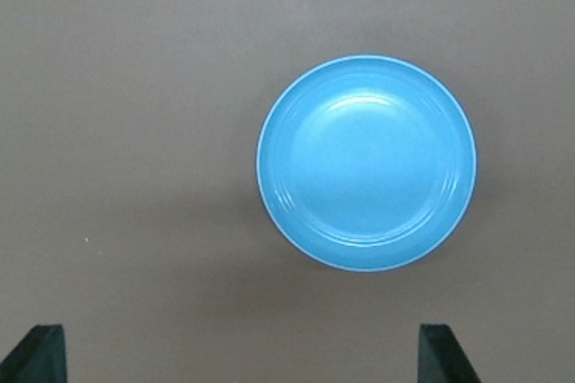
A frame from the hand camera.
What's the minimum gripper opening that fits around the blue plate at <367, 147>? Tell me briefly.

Approximately 19.7 centimeters.

